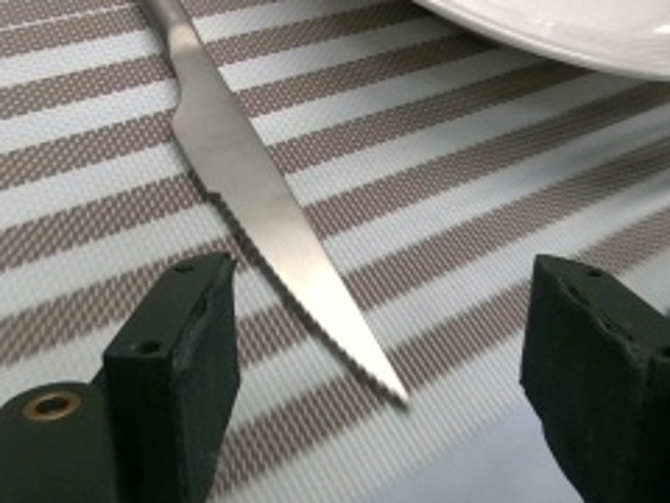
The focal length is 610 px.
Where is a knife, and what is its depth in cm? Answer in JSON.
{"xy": [227, 152], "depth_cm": 16.4}
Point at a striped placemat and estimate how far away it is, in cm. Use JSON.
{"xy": [473, 155], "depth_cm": 18.1}
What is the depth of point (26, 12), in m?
0.177
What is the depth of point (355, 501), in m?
0.126
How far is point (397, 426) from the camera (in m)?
0.135
